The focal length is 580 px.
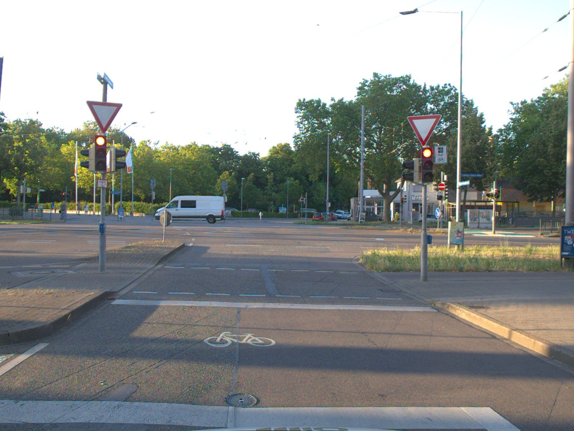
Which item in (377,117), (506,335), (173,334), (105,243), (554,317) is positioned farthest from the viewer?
(377,117)

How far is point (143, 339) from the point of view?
7029mm

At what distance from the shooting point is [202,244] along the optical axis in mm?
24963

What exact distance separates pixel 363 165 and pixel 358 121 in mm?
9455

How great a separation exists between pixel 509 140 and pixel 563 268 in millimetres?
56487

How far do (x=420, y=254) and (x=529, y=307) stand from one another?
35.6 feet

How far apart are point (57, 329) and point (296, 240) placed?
21.6m

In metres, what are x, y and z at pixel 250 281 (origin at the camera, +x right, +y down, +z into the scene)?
(-0.83, 1.44, 13.23)

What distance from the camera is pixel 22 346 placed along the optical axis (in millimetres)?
6578

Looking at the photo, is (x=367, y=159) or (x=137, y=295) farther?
(x=367, y=159)

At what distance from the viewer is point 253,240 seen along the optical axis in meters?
27.7

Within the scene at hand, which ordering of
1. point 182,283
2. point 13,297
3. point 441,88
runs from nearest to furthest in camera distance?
point 13,297, point 182,283, point 441,88

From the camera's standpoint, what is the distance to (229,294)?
444 inches

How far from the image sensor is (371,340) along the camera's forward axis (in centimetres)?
743

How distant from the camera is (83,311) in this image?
8.50 metres

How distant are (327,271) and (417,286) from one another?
3.21 m

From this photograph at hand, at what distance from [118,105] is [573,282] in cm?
1142

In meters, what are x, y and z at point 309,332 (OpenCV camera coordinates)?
(0.30, 1.50, 7.82)

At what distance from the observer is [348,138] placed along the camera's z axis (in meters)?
64.1

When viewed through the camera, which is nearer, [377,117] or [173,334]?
[173,334]

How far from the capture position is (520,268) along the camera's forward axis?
16883 mm

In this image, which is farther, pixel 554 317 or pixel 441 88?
pixel 441 88

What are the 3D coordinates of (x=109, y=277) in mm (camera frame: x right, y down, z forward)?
(-4029, 1348, 13050)
